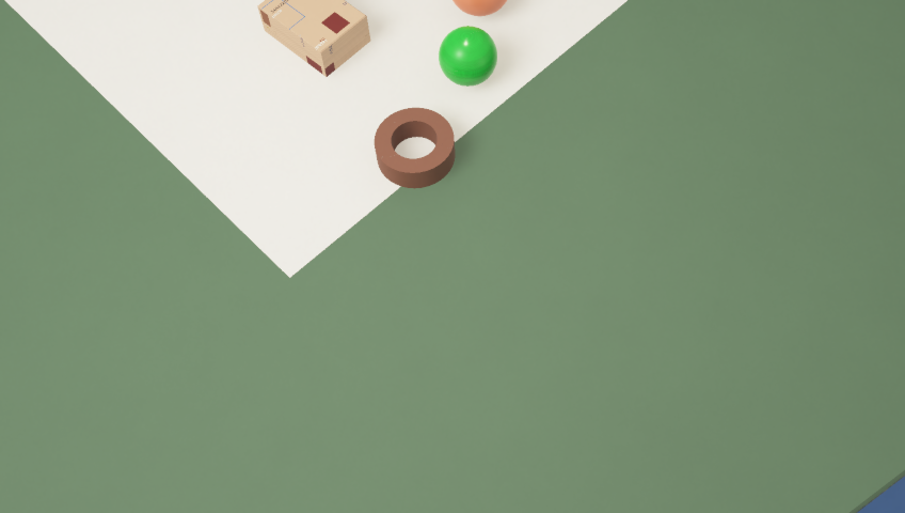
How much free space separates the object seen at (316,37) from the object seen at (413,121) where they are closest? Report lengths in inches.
~2.8 inches

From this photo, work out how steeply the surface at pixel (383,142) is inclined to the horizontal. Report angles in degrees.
~0°

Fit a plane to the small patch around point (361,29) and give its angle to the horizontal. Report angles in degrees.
~90°

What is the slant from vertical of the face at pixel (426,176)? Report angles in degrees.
~1°

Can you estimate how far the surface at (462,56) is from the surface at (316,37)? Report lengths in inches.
~4.3 inches

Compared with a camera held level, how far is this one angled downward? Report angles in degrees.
~61°

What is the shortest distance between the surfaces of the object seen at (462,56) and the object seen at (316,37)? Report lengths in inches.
~2.4 inches

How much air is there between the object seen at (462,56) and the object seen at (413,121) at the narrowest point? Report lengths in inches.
~1.2 inches

